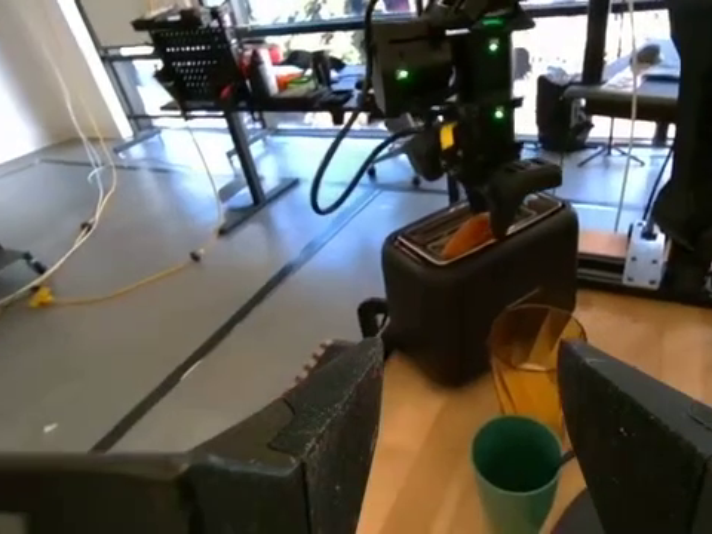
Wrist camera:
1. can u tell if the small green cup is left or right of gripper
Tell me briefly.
The small green cup? right.
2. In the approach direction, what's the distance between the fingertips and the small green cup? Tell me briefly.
The small green cup is 261 millimeters ahead.
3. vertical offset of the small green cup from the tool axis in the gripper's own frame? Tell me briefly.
About 243 millimeters down.
